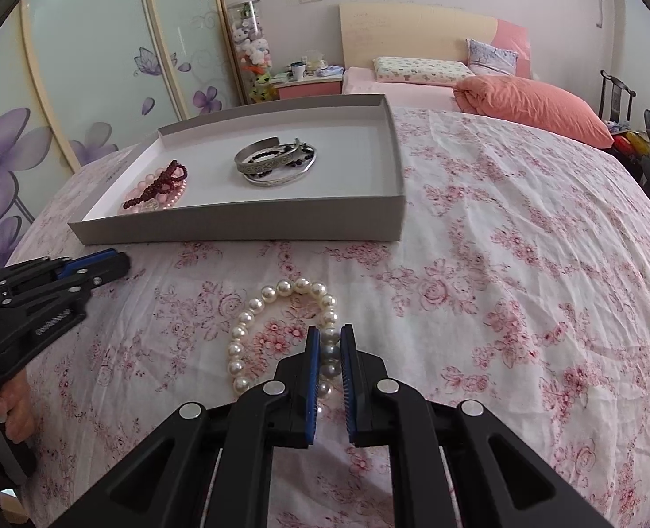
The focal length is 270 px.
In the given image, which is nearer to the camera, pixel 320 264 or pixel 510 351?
pixel 510 351

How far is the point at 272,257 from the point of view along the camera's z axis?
169 millimetres

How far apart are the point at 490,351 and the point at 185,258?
0.199 metres

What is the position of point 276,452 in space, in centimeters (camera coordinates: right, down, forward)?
(-2.1, 8.1, 9.7)

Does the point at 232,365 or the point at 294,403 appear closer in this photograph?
the point at 294,403

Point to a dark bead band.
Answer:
(264, 156)

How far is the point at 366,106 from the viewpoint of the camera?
277 mm

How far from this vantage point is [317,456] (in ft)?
0.310

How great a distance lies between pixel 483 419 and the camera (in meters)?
0.054

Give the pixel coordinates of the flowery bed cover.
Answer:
[485, 253]

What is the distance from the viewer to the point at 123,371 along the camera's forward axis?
125 mm

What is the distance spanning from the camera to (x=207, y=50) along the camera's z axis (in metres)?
1.328

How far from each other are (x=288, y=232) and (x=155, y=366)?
115 mm

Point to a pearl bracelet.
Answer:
[260,308]

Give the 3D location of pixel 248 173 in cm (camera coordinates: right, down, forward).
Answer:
(-6.7, -7.9, 22.5)

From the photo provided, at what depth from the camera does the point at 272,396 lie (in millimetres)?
70

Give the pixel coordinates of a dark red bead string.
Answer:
[160,184]

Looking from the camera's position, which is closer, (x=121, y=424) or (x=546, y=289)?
(x=121, y=424)

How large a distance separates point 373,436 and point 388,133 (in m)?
0.237

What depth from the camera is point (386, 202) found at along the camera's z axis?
140 millimetres

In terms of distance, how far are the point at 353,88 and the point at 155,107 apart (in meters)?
1.099
